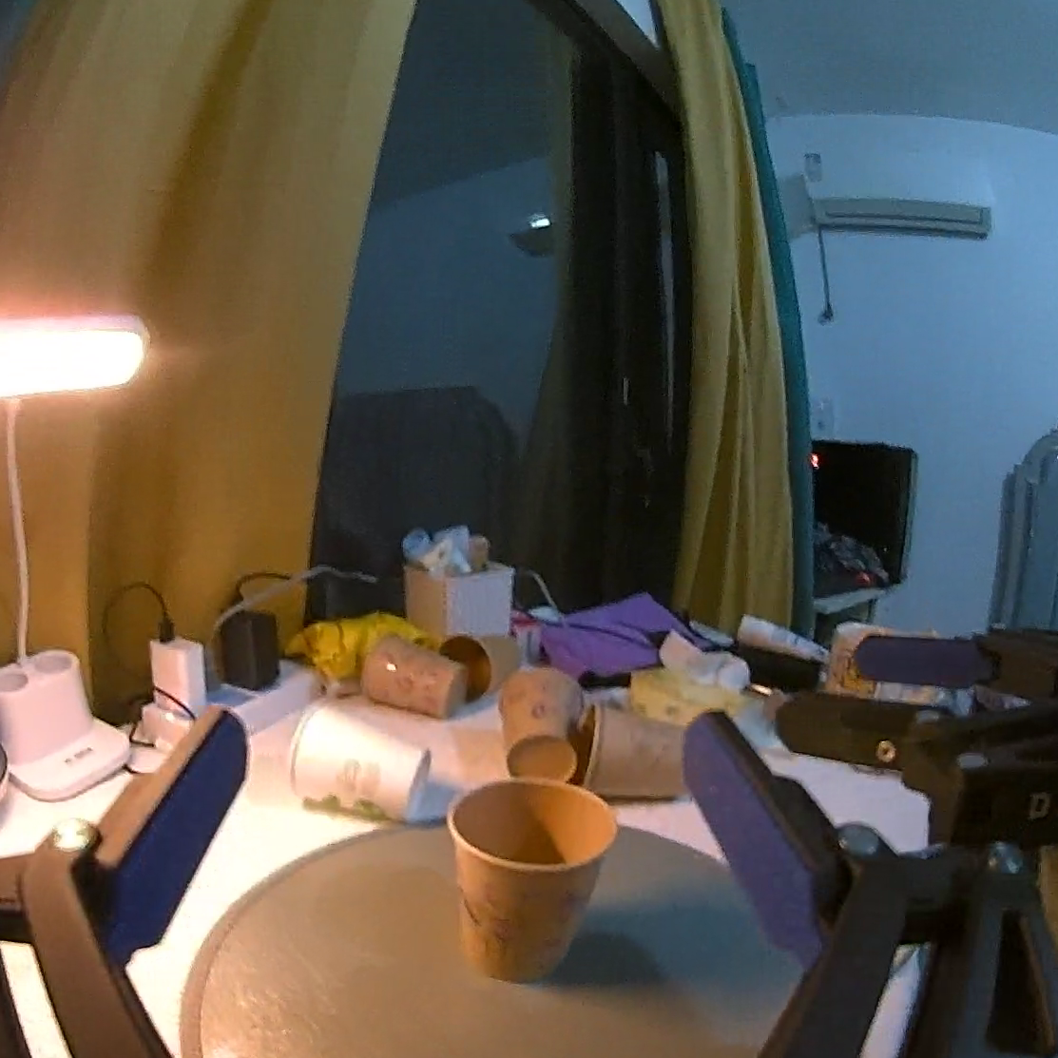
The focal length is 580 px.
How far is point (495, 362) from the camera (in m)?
1.125
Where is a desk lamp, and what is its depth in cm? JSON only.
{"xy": [60, 749], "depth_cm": 35.4}
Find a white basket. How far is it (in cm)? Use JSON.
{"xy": [471, 603], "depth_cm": 63.6}
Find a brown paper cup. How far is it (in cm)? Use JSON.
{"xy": [529, 843], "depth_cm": 26.7}
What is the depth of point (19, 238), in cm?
27.2
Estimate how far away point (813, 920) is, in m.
0.063
